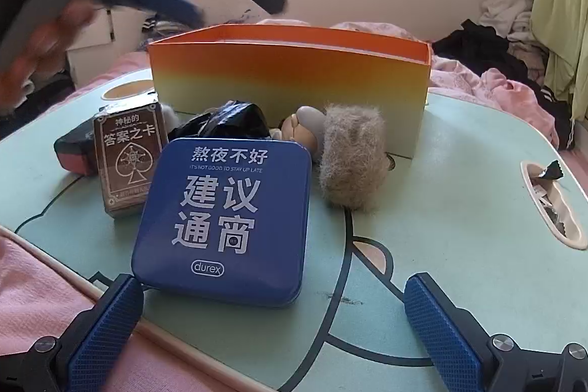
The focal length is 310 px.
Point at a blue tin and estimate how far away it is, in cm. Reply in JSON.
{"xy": [224, 218], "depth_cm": 11.2}
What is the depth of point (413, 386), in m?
0.089
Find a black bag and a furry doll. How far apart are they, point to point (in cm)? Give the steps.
Black bag: at (224, 120), depth ≈ 15.4 cm
Furry doll: at (350, 158), depth ≈ 15.0 cm
Offset in the image plane ≈ 6.6 cm
Depth offset = 15.4 - 15.0 = 0.4 cm
Total distance = √(offset in the image plane² + depth offset²) = √(6.6² + 0.4²) = 6.6 cm
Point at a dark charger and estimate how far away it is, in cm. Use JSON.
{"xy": [74, 153], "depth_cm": 18.1}
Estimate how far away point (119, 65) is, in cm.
113.6
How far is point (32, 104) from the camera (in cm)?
118.7
